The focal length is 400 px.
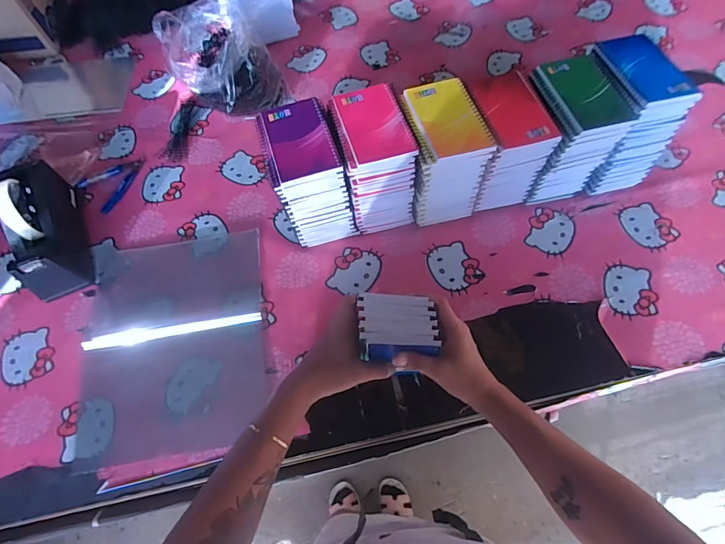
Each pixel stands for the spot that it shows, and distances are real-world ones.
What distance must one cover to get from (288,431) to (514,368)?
0.32m

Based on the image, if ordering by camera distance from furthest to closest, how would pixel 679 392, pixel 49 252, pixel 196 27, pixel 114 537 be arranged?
1. pixel 679 392
2. pixel 114 537
3. pixel 196 27
4. pixel 49 252

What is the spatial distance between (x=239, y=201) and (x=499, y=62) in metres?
0.60

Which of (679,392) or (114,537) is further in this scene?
(679,392)

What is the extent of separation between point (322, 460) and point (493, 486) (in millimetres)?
980

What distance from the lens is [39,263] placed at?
569 millimetres

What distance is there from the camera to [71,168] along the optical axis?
745 mm

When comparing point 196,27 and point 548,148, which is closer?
point 548,148

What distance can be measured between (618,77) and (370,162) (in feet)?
1.19

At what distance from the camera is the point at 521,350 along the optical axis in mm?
566

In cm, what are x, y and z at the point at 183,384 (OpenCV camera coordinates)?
(-24.8, 15.6, 56.1)

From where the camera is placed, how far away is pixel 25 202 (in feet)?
1.97

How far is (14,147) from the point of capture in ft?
2.59

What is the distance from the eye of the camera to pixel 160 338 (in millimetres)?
586

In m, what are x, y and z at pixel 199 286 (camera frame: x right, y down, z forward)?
(-0.254, 0.022, 0.630)

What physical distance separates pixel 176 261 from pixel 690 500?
166.5cm

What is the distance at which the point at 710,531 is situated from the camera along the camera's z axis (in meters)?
1.25

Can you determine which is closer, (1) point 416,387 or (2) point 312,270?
(1) point 416,387

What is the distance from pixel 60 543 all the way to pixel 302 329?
131.8cm

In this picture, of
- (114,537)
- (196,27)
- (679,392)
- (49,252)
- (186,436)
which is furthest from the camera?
(679,392)

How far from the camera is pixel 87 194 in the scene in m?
0.71

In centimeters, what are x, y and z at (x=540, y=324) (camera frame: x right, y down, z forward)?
(25.3, 7.5, 57.7)

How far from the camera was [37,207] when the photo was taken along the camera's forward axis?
0.61m
